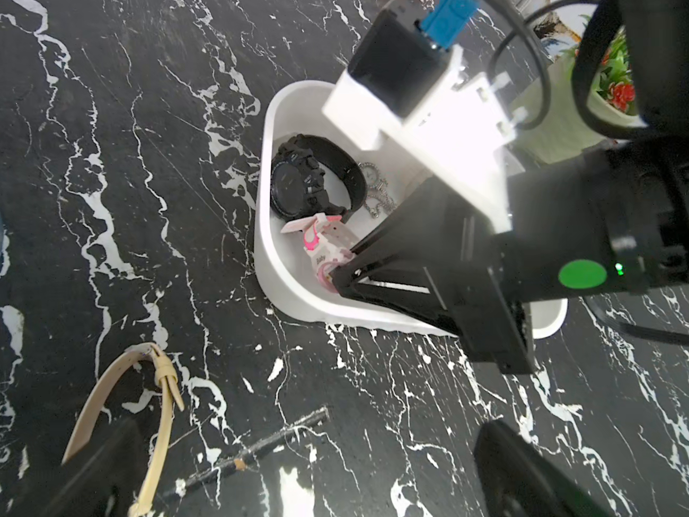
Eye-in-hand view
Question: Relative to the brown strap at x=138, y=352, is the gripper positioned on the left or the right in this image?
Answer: right

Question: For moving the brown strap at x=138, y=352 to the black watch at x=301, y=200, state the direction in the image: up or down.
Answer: up

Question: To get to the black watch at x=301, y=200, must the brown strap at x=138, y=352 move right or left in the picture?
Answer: right

